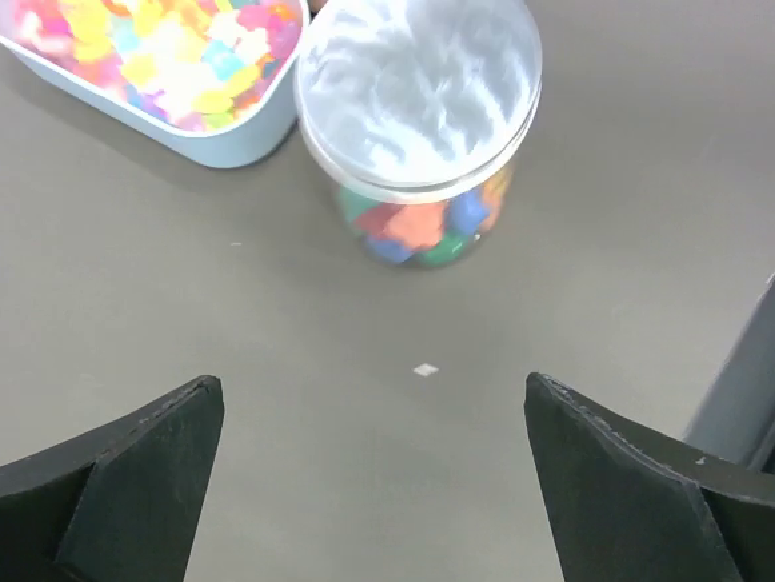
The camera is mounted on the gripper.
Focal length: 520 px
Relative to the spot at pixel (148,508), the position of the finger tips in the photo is higher.
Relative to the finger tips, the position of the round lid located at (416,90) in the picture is higher.
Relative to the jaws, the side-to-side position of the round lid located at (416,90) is 1.5 centimetres to the right.
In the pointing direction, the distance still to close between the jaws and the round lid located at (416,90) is 9.2 centimetres.
